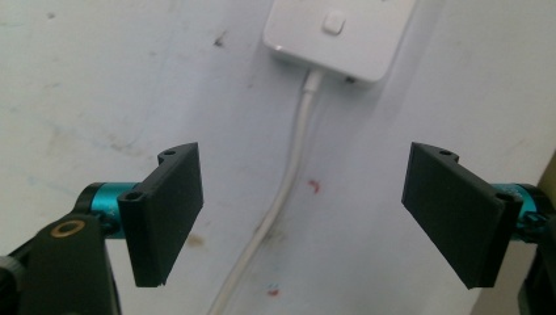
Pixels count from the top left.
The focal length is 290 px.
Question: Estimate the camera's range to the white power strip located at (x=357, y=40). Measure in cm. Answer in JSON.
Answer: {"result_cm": 18.3}

